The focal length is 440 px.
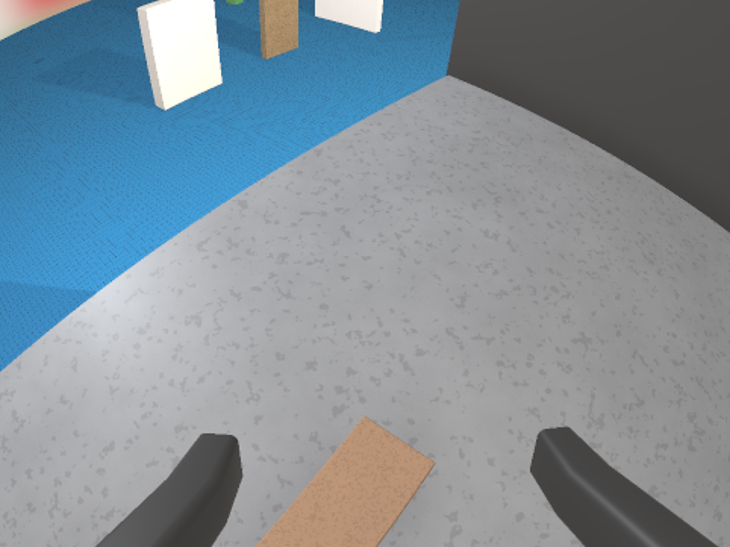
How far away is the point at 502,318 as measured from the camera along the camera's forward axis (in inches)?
11.46

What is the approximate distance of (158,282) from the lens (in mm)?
286

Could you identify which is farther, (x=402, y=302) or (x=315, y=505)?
(x=402, y=302)

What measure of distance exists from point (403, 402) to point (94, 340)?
201mm

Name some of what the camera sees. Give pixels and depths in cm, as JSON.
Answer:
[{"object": "box", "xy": [332, 526], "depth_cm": 16.2}]

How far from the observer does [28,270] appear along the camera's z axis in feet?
3.423

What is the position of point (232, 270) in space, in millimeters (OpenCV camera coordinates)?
(-92, -3, 298)

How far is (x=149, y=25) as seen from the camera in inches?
52.63

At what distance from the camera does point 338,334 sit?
10.73 inches

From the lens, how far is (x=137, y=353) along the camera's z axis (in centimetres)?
24.8

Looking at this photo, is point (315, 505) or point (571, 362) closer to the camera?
point (315, 505)

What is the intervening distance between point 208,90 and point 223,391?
1852 mm

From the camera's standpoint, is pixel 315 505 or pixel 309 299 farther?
pixel 309 299

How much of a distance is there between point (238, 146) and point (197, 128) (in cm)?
23.0

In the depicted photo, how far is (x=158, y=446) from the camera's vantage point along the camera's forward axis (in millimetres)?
213

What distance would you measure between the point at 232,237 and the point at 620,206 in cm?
36.5

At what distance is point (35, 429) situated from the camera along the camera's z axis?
20.5 cm

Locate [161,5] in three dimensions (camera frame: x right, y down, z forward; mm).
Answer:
(-738, -1012, 1326)
